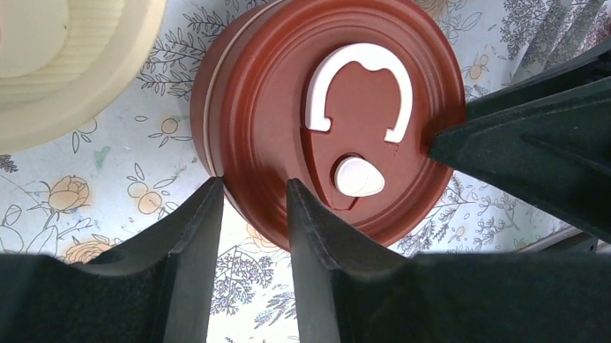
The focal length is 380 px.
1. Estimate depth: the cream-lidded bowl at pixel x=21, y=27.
4.1 in
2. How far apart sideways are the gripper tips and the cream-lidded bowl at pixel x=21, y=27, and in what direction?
left 2.6 in
